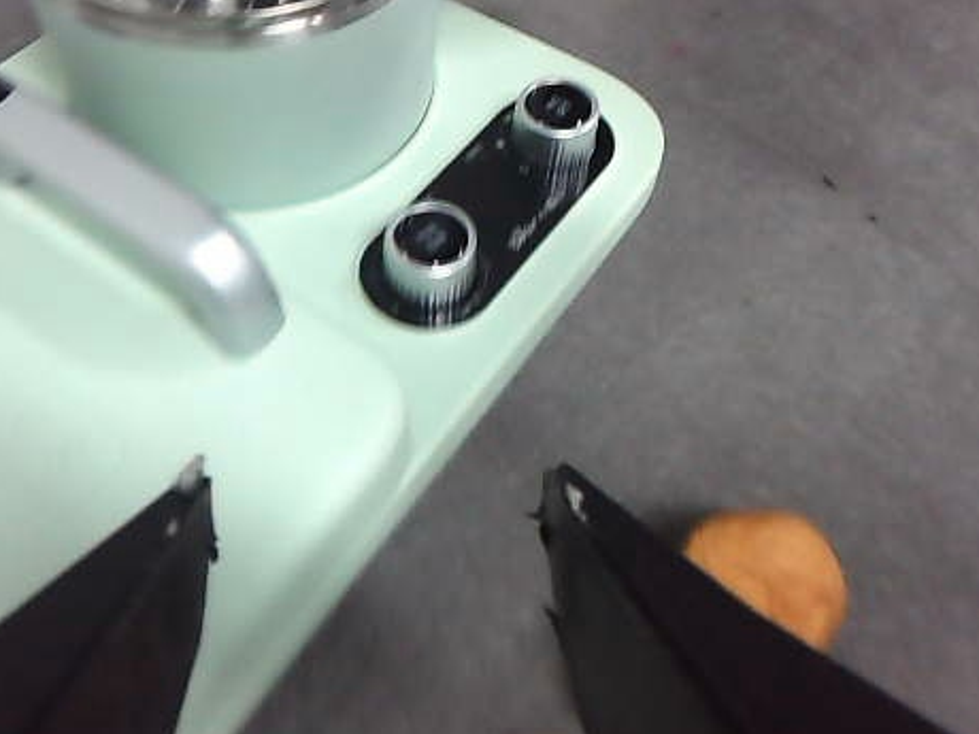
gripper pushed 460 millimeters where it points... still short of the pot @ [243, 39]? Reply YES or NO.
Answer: NO
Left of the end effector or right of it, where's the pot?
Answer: Left
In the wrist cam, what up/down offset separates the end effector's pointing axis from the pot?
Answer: 32 millimeters up
